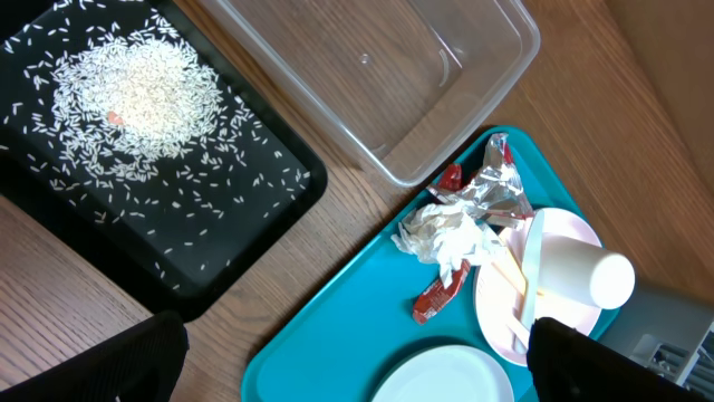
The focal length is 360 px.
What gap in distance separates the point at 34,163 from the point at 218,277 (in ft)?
0.57

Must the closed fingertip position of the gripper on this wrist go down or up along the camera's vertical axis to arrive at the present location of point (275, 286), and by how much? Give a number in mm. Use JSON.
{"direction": "down", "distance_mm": 50}

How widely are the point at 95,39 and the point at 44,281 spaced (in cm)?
20.7

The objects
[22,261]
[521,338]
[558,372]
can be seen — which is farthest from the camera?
[521,338]

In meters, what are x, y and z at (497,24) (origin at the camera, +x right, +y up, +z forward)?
(0.123, 0.157, 0.318)

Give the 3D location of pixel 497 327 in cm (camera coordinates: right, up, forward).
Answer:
(16.1, -14.7, 42.0)

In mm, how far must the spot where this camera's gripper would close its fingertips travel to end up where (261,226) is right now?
267

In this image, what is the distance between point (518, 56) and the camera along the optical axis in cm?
31.3

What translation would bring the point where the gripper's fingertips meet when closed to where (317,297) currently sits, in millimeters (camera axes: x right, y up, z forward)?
(-39, -61, 264)

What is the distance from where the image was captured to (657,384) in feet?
0.20

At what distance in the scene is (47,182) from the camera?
29.6 centimetres

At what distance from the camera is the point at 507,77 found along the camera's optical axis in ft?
0.99

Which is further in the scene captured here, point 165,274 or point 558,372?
point 165,274

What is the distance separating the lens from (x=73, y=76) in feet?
0.97

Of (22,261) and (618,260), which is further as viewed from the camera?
(618,260)

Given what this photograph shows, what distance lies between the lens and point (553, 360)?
8.4 centimetres

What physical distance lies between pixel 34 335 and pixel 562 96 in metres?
0.59

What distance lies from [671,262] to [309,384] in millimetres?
516

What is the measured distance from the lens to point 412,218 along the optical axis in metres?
0.36

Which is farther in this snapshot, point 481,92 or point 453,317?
point 453,317

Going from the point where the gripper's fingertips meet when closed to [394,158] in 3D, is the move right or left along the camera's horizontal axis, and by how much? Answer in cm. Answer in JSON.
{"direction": "right", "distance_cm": 3.8}

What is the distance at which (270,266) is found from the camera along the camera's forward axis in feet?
1.16

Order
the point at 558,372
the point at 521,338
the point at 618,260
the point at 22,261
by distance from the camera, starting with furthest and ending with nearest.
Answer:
the point at 521,338
the point at 618,260
the point at 22,261
the point at 558,372

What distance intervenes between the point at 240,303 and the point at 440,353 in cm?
22.4

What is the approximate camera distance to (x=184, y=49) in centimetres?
31.7

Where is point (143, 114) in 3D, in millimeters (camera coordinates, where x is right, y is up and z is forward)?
(-186, 75, 311)

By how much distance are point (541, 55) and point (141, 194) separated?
1.478 feet
